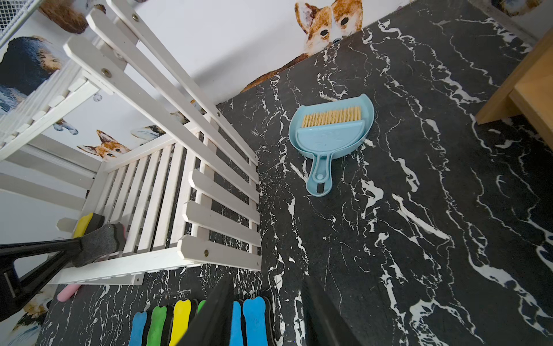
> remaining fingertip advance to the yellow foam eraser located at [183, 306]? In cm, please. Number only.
13.7
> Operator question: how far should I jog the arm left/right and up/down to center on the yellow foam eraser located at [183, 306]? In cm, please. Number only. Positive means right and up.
-14.5, -24.4
